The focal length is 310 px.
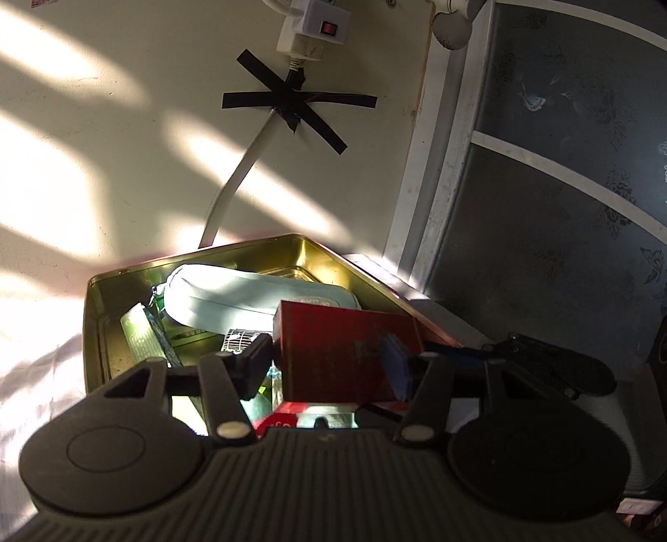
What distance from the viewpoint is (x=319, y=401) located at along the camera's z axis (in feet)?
0.430

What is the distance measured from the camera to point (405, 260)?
2.022 feet

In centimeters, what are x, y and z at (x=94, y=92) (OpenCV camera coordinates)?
(-23.9, -18.0, 20.5)

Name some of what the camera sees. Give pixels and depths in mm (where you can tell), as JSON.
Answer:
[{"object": "pale blue pouch", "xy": [250, 300], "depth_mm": 327}, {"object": "white cable", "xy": [233, 183]}, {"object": "open pink tin", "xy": [93, 300], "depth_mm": 285}, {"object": "green box", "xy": [145, 334], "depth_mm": 248}, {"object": "white cloth", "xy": [36, 376]}, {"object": "red box", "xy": [342, 351], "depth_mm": 149}]

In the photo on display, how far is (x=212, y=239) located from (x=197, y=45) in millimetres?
246

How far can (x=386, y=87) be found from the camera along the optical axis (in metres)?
0.426

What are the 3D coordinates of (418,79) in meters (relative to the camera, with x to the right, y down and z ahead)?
(0.149, -0.328, 0.452)

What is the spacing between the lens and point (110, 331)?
30.2 cm

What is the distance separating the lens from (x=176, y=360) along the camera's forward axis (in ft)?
0.770

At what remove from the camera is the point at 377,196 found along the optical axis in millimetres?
539

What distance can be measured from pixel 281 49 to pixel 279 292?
286mm

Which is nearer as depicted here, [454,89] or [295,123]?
[295,123]

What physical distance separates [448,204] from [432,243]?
0.084 m

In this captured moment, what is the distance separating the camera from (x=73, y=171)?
232 mm

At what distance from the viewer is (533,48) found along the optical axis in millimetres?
325

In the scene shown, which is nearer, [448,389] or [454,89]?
[448,389]

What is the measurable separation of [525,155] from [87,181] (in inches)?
23.66

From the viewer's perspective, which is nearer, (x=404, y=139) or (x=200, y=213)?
(x=200, y=213)
